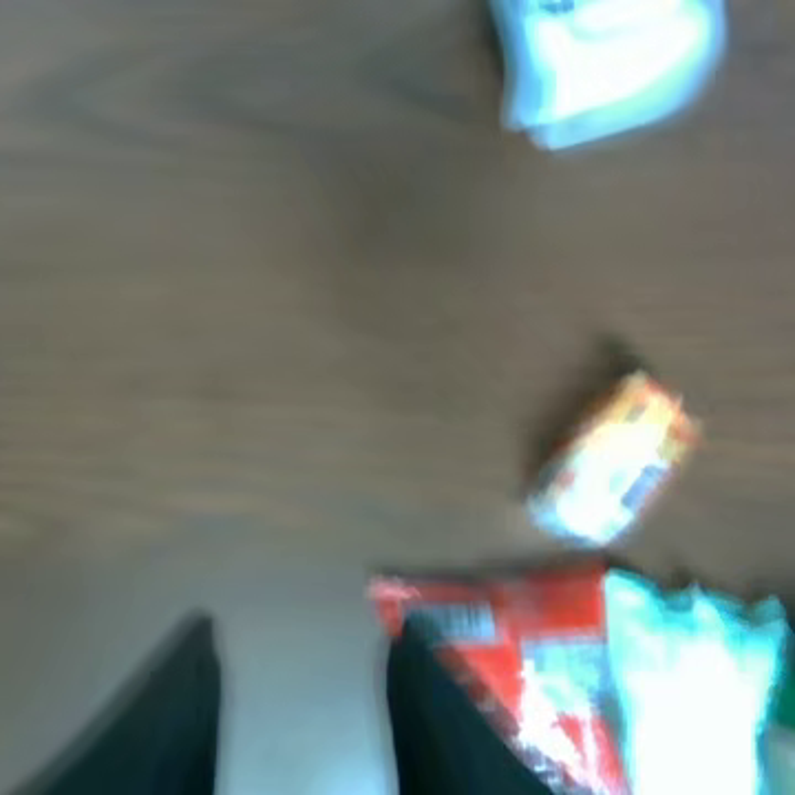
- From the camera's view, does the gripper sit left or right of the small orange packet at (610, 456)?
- Left.
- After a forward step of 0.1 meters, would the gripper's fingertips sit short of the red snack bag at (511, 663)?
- Yep.
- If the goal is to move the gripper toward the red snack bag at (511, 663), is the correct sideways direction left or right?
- Right.
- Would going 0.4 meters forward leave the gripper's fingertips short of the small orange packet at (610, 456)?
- Nope.
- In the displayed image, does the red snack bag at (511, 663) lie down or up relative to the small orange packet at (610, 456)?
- Down.
